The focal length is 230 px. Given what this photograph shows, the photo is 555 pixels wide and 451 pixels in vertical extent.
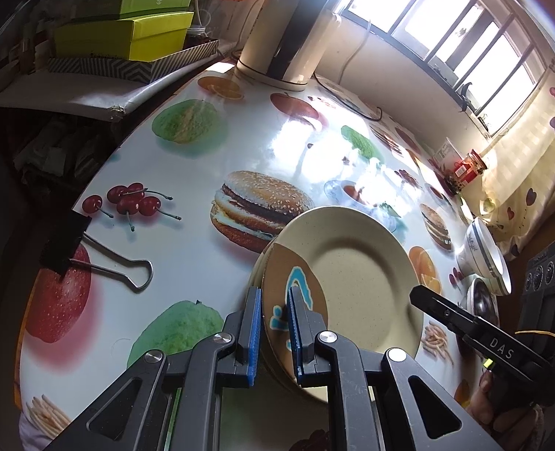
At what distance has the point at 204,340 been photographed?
72 mm

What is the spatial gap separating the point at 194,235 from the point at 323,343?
12.0 cm

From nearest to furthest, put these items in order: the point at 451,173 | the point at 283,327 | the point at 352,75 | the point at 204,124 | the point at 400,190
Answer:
the point at 283,327, the point at 204,124, the point at 400,190, the point at 451,173, the point at 352,75

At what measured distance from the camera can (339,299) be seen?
147 millimetres

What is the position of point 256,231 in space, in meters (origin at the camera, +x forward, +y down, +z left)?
(0.179, 0.005, 0.017)

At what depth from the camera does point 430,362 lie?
175mm

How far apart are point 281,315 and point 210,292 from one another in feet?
0.174

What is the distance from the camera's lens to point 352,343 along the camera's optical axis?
7.1 cm

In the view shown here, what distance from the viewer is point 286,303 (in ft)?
0.402

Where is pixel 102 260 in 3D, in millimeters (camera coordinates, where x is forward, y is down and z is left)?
(120, 22, 120)

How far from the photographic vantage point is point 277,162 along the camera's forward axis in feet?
0.761

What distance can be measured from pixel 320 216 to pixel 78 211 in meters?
0.190

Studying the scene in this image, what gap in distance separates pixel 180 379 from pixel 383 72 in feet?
2.453

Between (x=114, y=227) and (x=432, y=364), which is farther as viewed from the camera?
(x=432, y=364)

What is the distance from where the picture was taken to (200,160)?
19.5cm

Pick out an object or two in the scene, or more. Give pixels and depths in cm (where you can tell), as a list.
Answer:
- black binder clip [93,255]: 11.8 cm
- white electric kettle [288,45]: 23.9 cm
- fruit-print table [185,269]: 14.2 cm
- red jar [468,170]

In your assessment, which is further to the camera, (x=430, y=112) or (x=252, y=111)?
(x=430, y=112)

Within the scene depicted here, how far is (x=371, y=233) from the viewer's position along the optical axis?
176 millimetres
